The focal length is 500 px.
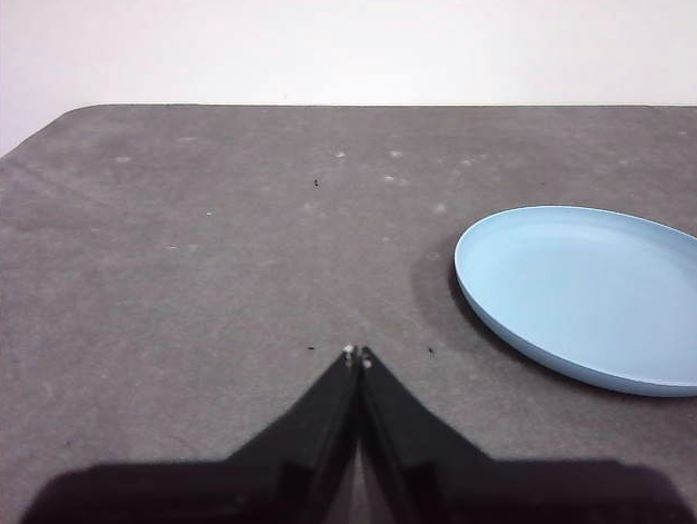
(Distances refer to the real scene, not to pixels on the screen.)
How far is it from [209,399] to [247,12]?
1.921 feet

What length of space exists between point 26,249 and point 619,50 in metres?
0.784

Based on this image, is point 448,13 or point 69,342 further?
point 448,13

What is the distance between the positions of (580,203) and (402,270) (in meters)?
0.220

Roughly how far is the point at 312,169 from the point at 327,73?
0.253m

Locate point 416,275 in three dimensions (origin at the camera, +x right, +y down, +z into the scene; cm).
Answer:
(5.1, 1.0, 37.5)

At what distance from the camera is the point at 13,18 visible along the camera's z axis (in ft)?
2.215

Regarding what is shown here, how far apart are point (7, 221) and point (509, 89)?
659 mm

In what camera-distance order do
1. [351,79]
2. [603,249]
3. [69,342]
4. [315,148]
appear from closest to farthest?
[69,342] < [603,249] < [315,148] < [351,79]

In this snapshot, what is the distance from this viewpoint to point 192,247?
1.329ft

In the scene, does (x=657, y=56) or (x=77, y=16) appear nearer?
(x=77, y=16)

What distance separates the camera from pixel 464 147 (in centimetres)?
60.9

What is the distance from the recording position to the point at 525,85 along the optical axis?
751mm

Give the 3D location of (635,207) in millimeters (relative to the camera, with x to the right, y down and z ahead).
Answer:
(274, -52, 480)

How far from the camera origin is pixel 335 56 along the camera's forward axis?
28.31 inches

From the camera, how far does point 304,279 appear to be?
369 mm

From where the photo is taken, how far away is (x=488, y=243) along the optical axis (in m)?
0.390

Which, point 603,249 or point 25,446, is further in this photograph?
point 603,249

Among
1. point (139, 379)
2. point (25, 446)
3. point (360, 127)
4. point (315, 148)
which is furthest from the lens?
point (360, 127)

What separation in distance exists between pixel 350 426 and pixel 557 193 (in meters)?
0.461

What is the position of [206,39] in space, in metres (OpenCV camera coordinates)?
(-0.195, -0.306, 0.701)

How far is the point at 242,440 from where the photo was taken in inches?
9.90

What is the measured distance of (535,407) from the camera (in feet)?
0.886
